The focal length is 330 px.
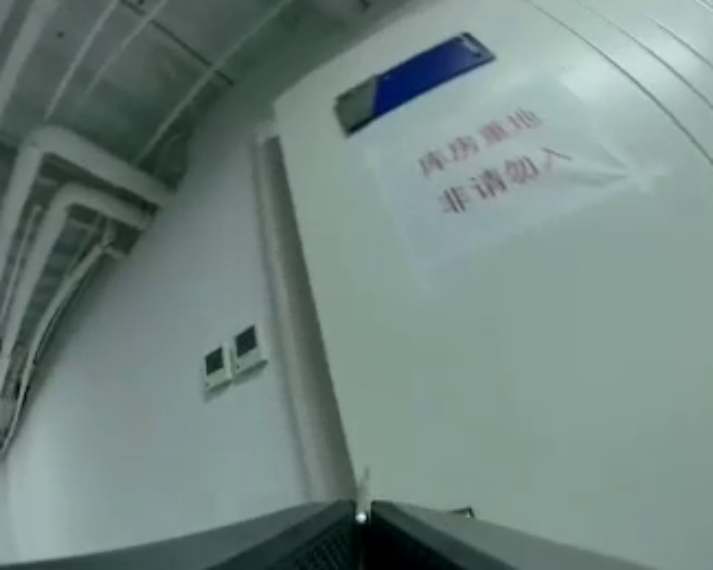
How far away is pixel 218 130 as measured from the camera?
3.470 feet

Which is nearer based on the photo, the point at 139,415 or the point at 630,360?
the point at 630,360

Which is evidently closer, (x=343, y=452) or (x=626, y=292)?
(x=626, y=292)

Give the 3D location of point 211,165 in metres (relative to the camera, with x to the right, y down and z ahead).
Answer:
(-0.444, -0.379, 0.982)

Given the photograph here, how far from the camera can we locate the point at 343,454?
16.69 inches

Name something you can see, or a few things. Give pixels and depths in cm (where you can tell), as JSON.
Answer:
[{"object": "key", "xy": [363, 505]}, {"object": "printed notice", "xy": [503, 161], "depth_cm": 40.9}]

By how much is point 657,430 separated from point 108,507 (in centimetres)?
138.7

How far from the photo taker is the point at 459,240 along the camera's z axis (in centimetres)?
39.8

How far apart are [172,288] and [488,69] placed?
35.44 inches

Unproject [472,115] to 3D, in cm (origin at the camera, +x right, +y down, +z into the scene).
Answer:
(16.7, -25.4, 45.9)

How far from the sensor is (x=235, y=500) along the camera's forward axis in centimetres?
51.9

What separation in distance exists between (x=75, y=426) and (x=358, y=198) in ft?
5.112

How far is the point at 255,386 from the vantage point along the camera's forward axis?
0.580 meters

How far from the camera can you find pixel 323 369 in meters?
0.495

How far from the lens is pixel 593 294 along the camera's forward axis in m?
0.304

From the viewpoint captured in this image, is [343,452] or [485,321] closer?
[485,321]

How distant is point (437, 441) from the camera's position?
32.2 centimetres

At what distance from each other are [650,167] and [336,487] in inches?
22.97
